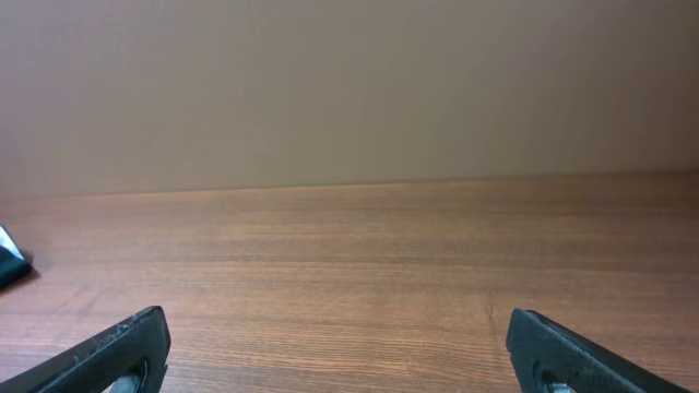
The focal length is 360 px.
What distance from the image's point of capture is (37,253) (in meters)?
0.532

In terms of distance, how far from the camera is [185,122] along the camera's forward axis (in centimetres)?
62.3

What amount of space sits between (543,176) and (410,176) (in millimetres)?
220

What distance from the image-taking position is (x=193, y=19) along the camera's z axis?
53.4 cm

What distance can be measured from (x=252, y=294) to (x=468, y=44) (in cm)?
44.4

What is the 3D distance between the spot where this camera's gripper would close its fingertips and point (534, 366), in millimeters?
47

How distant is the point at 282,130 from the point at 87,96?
35.6 centimetres

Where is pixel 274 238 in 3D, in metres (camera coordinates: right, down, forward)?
(-0.101, 0.061, 0.502)

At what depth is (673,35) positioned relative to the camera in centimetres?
47.1

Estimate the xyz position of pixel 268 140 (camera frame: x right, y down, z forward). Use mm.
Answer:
(-136, -96, 619)

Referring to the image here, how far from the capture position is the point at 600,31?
18.79 inches

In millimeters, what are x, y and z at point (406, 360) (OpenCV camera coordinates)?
(51, 140, 298)

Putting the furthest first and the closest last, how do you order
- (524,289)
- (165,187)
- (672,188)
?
(165,187) > (672,188) > (524,289)

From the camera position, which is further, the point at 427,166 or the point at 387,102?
the point at 427,166

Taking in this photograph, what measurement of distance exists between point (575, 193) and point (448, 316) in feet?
1.090

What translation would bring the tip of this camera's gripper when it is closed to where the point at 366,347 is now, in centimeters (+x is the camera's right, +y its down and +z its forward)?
(1.8, 10.1, 22.1)

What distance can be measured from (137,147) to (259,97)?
27.3 centimetres

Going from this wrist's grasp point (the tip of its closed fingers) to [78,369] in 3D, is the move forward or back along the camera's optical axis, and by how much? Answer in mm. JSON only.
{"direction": "back", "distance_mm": 32}

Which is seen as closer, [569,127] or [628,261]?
[628,261]

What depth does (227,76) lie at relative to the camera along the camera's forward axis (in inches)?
22.55

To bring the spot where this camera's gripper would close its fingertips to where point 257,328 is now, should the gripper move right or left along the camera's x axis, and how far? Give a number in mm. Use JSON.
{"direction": "left", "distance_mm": 88}

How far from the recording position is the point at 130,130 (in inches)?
25.43

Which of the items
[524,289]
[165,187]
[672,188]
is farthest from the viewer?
[165,187]

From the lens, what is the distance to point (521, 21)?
0.483 metres

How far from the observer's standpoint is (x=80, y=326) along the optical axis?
1.239 ft

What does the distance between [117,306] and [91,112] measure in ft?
1.371

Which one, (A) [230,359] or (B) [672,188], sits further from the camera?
(B) [672,188]
